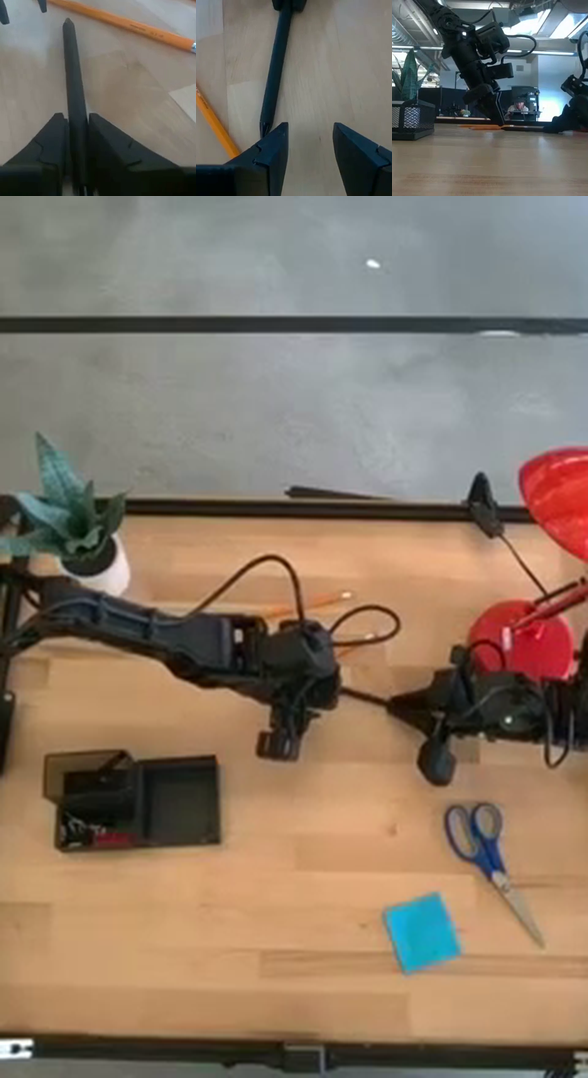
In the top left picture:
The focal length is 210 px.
What is the Euclidean distance between the surface at (120, 130) and the black pen located at (72, 72)?
4.0 centimeters
So which is further, the surface at (88, 192) or the black pen located at (72, 72)?
The black pen located at (72, 72)
Find the real distance, not the image one, between the surface at (88, 192) and the surface at (191, 155).
4.4 centimeters
Which object, the surface at (166, 69) or the surface at (191, 155), has more distance to the camera?
The surface at (166, 69)
